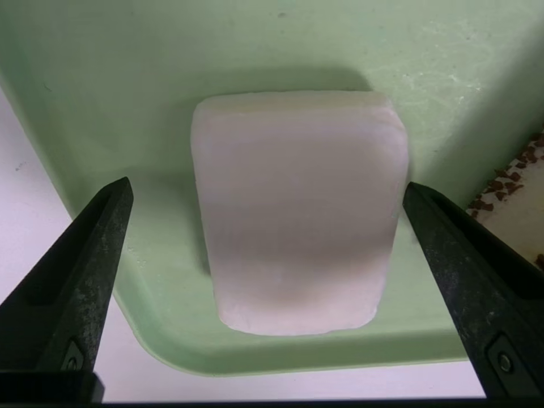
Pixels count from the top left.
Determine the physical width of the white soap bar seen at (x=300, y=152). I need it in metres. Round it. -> approx. 0.06 m
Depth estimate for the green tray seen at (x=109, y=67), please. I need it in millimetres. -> approx. 113 mm
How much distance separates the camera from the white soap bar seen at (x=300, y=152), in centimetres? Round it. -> approx. 10 cm
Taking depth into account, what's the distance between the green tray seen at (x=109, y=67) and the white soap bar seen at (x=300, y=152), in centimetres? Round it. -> approx. 7 cm
